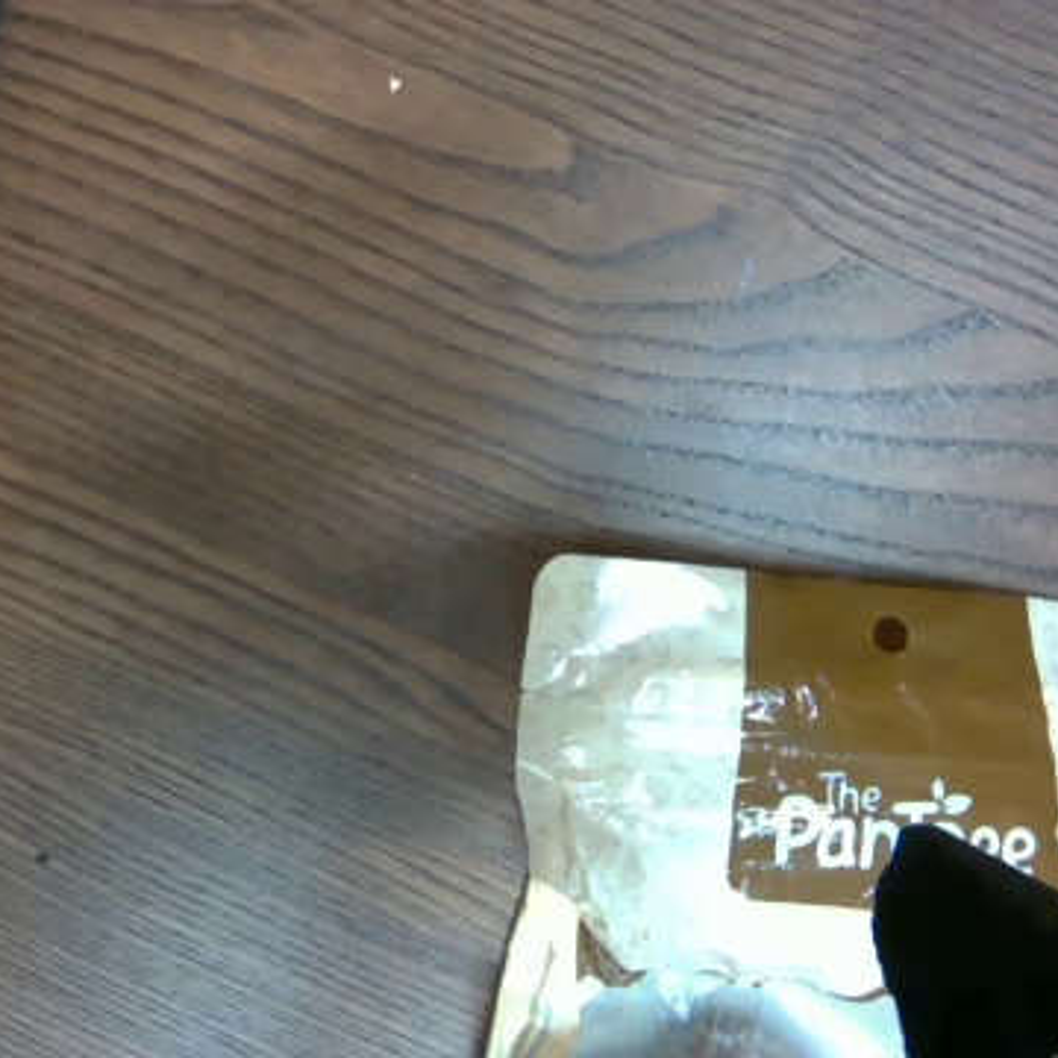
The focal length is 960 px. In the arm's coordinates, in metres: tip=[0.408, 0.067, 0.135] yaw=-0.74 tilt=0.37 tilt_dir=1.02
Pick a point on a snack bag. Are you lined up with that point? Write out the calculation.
Snack bag: pixel (774, 715)
Going straight down, the gripper lands at: (455, 615)
Offset right in the picture ≈ 0.065 m
Offset up in the picture ≈ -0.011 m
Picture right, in the arm's axes = (cos(yaw), sin(yaw)) = (cos(-0.74), sin(-0.74)) = (0.738, -0.674)
Picture up, in the arm's axes = (-sin(yaw), cos(yaw)) = (0.674, 0.738)
Move = offset right × picture right + offset up × picture up = 0.065 × (0.738, -0.674) + (-0.011) × (0.674, 0.738) = (0.041, -0.052) m
Target = tip + move = (0.408, 0.067) + (0.041, -0.052) = (0.449, 0.015) m
Distance to move = √(0.041² + (-0.052)²) = 0.066 m
Lined up (within 0.02 m)? 0.066 ≥ 0.02, so no
